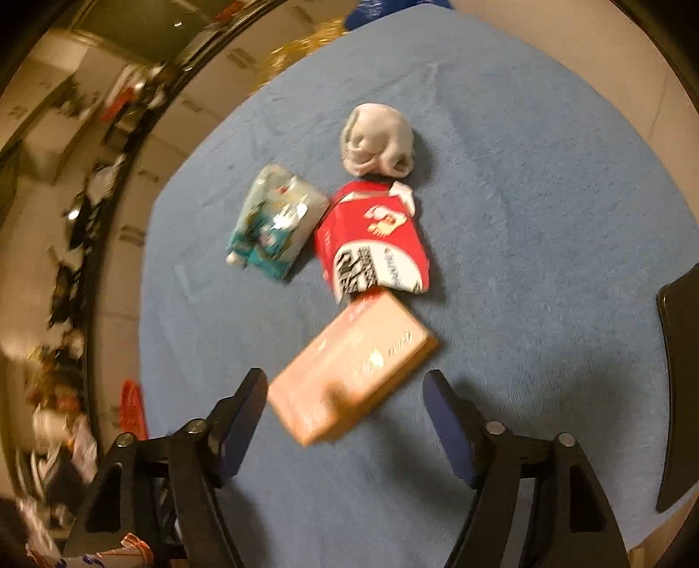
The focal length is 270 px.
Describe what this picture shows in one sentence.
An open black gripper is above a blue table with a tan box, a red packet, a teal pack and a crumpled white item on it, with a blurry kitchen in the background.
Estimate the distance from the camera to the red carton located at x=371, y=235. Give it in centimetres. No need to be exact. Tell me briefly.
Maybe 15 cm.
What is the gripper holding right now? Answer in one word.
Nothing
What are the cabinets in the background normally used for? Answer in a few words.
Storing household items
